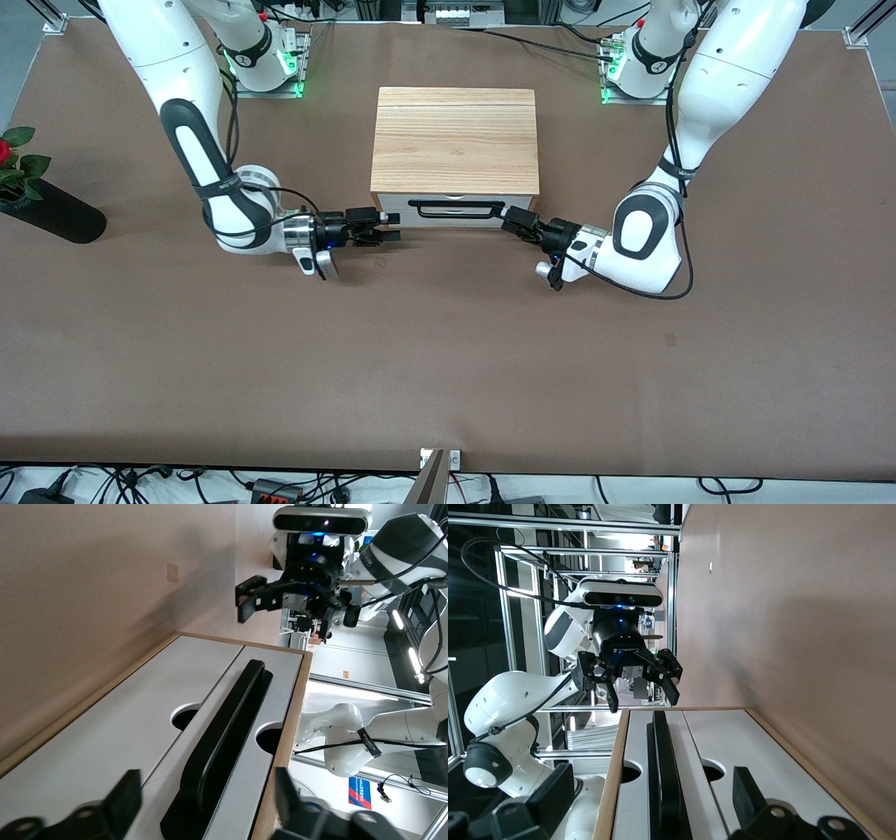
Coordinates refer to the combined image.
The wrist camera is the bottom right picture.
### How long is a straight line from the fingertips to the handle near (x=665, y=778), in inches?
1.6

